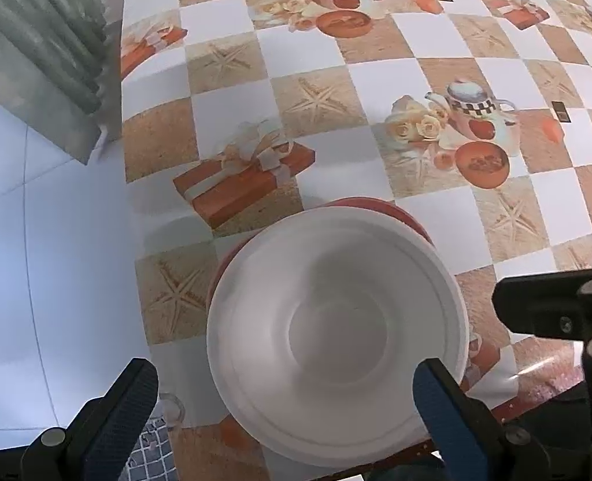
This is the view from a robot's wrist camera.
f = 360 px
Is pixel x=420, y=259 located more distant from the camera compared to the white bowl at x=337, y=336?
No.

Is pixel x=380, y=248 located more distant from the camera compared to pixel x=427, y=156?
No.

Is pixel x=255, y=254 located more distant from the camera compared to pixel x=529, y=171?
No.

